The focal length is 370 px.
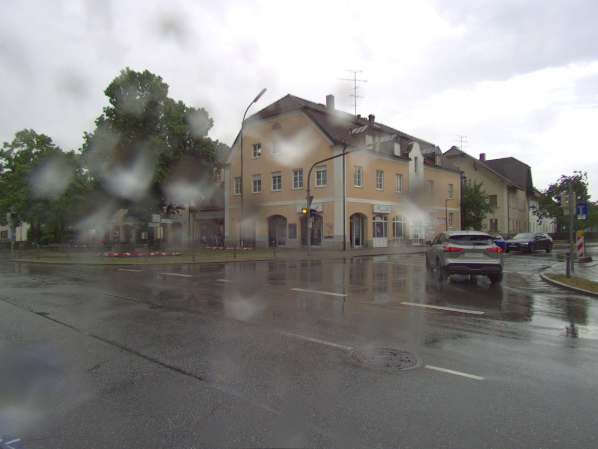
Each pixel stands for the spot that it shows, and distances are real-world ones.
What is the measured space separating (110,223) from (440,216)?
40.0 metres

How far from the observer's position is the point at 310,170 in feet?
99.5

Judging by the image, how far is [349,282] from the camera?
2891 cm

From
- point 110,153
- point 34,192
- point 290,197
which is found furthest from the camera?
point 34,192

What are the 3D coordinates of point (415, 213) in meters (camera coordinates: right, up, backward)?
(11.07, 1.06, -36.09)

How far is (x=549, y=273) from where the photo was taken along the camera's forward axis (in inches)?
545

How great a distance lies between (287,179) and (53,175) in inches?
983

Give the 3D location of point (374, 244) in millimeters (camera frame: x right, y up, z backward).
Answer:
(6314, -1605, -31611)

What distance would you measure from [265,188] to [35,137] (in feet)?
120

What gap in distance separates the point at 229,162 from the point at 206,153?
916 centimetres

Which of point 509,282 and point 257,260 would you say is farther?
point 257,260

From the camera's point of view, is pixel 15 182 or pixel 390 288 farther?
pixel 15 182

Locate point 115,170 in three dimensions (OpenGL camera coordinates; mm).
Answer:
(-12379, 3549, -24522)

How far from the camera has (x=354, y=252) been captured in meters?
28.5

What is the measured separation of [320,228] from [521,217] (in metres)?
44.0

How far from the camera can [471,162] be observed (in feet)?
185

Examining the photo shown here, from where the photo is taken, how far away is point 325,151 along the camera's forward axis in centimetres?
2945

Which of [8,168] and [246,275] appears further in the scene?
[8,168]

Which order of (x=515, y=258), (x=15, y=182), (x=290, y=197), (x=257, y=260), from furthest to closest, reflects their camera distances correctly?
1. (x=15, y=182)
2. (x=290, y=197)
3. (x=257, y=260)
4. (x=515, y=258)

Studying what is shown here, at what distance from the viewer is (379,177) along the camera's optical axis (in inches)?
1281

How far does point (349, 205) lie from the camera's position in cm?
2930

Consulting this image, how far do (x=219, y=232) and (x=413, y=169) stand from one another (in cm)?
2151

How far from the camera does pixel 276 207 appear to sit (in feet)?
105
